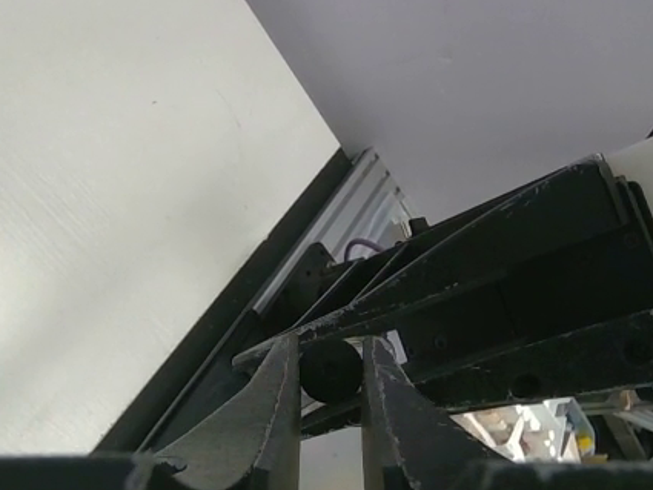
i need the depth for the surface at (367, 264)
From where the picture was taken, the surface at (367, 264) is about 0.243m away.

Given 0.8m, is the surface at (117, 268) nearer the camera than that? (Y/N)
Y.

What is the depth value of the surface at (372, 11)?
The surface at (372, 11) lies at roughly 0.746m from the camera.

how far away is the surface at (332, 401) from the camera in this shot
The distance between the camera and the surface at (332, 401) comes out to 0.157m.

